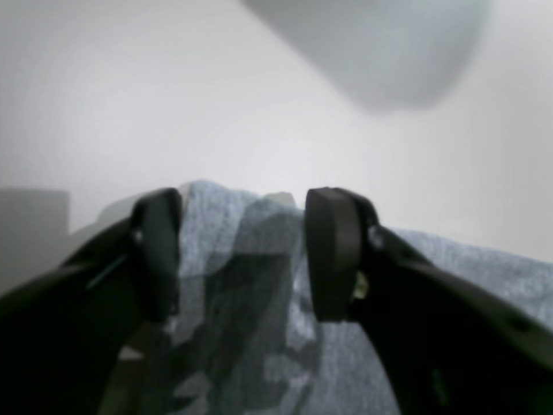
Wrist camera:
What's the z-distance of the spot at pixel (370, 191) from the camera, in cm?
14.7 centimetres
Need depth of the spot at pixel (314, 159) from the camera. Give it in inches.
5.5 inches
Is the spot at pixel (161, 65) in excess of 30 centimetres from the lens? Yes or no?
No
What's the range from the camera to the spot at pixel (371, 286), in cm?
8.6 centimetres
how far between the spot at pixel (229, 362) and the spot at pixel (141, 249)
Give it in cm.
6.2 centimetres
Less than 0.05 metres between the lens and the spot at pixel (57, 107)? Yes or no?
No
